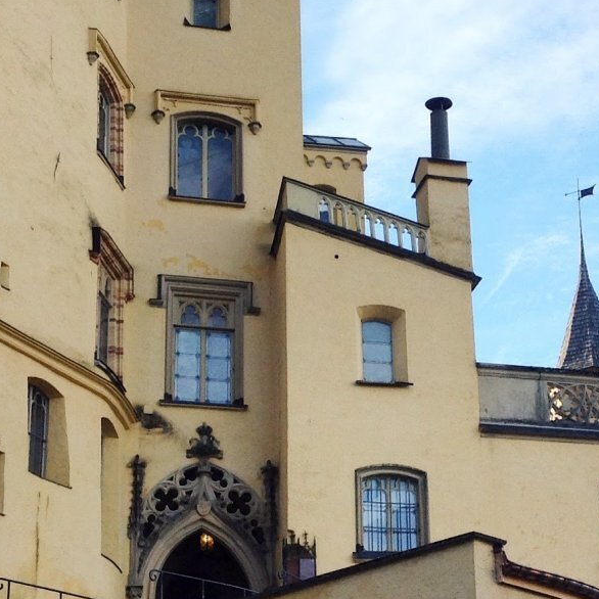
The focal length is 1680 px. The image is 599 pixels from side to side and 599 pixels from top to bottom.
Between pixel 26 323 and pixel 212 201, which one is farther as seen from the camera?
pixel 212 201

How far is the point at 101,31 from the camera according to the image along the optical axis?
27629mm

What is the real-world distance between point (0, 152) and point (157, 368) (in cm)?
532

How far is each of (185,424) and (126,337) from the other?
1.68 meters

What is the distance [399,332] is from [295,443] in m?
2.94

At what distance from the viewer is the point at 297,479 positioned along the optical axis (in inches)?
1018

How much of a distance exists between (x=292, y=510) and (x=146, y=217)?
5.65m

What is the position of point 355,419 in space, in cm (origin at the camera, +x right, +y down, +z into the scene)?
(89, 190, 2666)

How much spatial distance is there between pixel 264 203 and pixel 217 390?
3499 mm

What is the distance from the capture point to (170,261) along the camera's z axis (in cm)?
2781

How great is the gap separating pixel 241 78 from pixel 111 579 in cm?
967

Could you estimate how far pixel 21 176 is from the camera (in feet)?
77.1

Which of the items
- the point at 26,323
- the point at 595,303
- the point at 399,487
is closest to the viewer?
the point at 26,323

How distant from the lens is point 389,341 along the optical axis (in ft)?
91.7

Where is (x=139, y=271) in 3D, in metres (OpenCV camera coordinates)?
(-2.59, -0.46, 27.51)

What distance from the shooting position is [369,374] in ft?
90.5

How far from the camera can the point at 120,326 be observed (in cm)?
2676

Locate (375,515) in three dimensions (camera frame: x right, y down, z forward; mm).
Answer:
(1197, 3389, 26380)

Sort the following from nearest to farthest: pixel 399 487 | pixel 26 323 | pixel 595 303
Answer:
pixel 26 323
pixel 399 487
pixel 595 303

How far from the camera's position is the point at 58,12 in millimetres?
25735

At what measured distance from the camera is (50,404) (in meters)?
23.4

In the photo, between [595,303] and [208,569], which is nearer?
[208,569]
